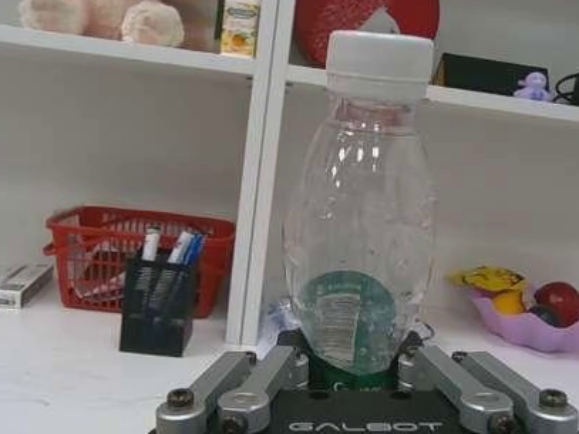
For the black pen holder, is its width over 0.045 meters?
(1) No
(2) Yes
2
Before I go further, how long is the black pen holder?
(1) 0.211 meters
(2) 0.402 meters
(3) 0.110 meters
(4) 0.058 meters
3
